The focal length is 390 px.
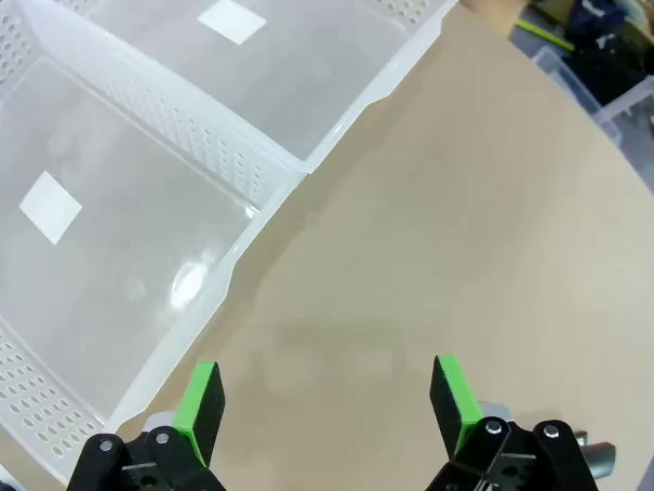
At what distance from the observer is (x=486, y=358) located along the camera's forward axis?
275 mm

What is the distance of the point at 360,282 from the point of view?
0.269m

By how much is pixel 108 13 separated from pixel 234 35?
0.126m

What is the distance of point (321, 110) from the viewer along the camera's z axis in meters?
0.283

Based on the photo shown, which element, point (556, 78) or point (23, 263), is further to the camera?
point (556, 78)

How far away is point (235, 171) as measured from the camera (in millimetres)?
234

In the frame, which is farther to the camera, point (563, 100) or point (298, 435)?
point (563, 100)

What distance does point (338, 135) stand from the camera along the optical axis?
0.672 ft

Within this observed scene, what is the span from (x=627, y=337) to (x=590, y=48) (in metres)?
1.680

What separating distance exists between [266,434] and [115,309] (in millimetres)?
132

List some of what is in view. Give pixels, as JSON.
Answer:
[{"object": "baskets", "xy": [247, 221]}]

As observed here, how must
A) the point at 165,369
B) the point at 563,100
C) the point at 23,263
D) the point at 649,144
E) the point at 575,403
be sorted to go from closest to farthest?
the point at 165,369 < the point at 23,263 < the point at 575,403 < the point at 563,100 < the point at 649,144

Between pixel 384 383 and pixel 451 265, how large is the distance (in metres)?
0.099

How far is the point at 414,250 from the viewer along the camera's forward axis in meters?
0.279

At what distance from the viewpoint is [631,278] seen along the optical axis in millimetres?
315

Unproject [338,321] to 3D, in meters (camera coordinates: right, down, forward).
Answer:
(0.008, 0.051, 0.262)

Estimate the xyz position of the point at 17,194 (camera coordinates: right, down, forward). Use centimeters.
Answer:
(-23.8, -4.1, 23.4)

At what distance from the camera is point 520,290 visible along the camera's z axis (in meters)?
0.289
